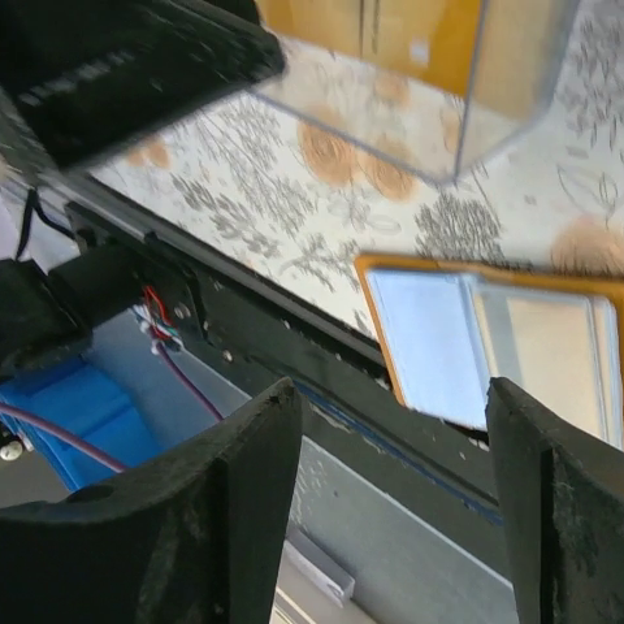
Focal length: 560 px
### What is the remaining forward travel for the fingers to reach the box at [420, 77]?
The forward distance from the fingertips along the approach axis to the box at [420, 77] is 12.6 cm.

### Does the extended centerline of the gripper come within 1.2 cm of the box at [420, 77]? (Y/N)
N.

